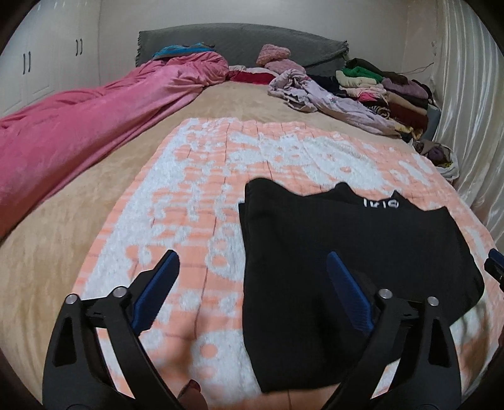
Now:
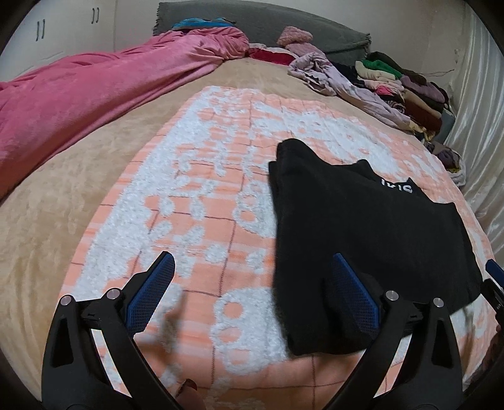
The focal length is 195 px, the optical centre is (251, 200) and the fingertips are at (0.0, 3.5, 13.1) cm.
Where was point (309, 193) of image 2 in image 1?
[277, 235]
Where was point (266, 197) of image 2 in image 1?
[238, 240]
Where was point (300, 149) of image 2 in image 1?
[267, 189]
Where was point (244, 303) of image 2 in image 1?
[218, 345]
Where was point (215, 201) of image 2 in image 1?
[189, 249]
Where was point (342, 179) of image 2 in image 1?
[317, 211]
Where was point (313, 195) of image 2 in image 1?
[281, 237]
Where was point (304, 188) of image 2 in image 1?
[271, 230]
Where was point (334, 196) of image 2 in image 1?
[305, 234]
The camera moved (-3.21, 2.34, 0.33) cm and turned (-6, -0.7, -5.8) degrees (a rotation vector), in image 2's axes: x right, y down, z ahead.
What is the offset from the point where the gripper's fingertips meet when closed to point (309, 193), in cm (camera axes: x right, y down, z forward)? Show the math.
Match in image 1: (277, 235)
Lens distortion: small
With the camera's turn undone = (277, 235) rotated by (6, 0.7, 5.8) degrees = (276, 217)
Disparity in x = 276 - 309 = -33 px
Pixels from centre = 276 - 251 = 25 px
Depth = (focal length × move right - pixels from centre × move ahead) / disparity = (195 × (-3.21) - 25 × 0.33) / (-33) = (-625.95 - 8.25) / (-33) = -634.2 / (-33) = 19.2 cm
Right of the camera ≈ 5.9 cm
Down from the camera ≈ -0.7 cm
Offset = (right, down, depth) - fingertips = (5.9, -0.7, 19.2) - (0.0, 3.5, 13.1) = (5.9, -4.2, 6.1) cm
Between the fingers? no
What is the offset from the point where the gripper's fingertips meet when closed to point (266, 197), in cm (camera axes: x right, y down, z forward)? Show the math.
Match in image 1: (238, 240)
Lens distortion: small
With the camera's turn undone = (238, 240) rotated by (6, 0.7, 5.8) degrees = (238, 218)
Disparity in x = 238 - 266 = -28 px
Pixels from centre = 238 - 251 = -13 px
Depth = (focal length × move right - pixels from centre × move ahead) / disparity = (195 × (-3.21) - (-13) × 0.33) / (-28) = (-625.95 - (-4.29)) / (-28) = -621.66 / (-28) = 22.2 cm
Right of the camera = (x - centre x) × depth / focal length = (266 - 251) × 22.2 / 195 = 1.7 cm
Down from the camera = (y - centre y) × depth / focal length = (197 - 200) × 22.2 / 195 = -0.3 cm
Offset = (right, down, depth) - fingertips = (1.7, -0.3, 22.2) - (0.0, 3.5, 13.1) = (1.7, -3.8, 9.1) cm
Between the fingers? no
